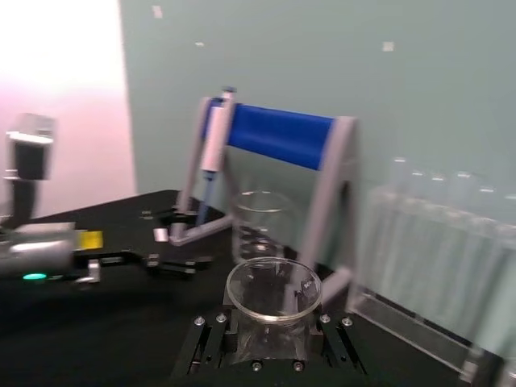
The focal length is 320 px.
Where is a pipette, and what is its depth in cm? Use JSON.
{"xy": [221, 117], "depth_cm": 49.8}
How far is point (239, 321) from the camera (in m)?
0.139
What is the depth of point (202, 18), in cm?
65.3
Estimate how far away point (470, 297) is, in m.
0.401
